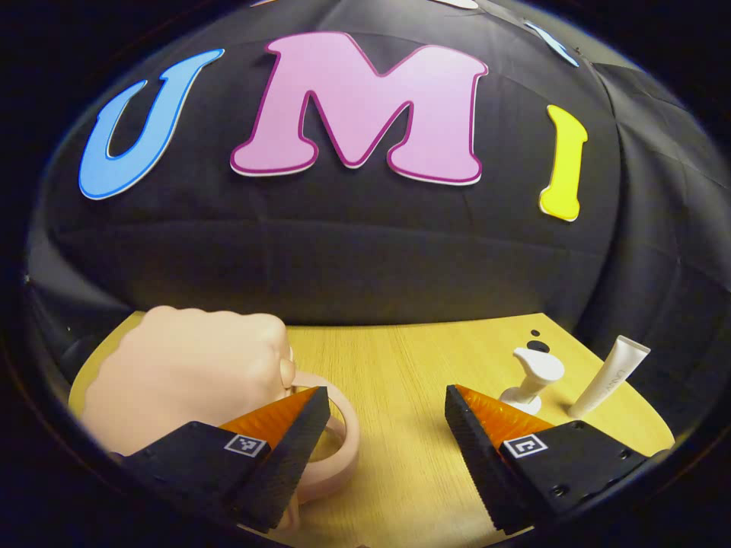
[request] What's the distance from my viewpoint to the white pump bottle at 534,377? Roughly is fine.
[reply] 15 centimetres.
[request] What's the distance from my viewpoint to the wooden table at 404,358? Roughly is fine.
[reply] 38 centimetres.
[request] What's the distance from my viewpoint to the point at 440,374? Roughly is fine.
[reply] 34 centimetres.
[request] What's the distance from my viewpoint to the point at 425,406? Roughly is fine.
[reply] 28 centimetres.
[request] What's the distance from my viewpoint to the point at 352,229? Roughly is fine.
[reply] 37 centimetres.
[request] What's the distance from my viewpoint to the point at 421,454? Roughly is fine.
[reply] 20 centimetres.
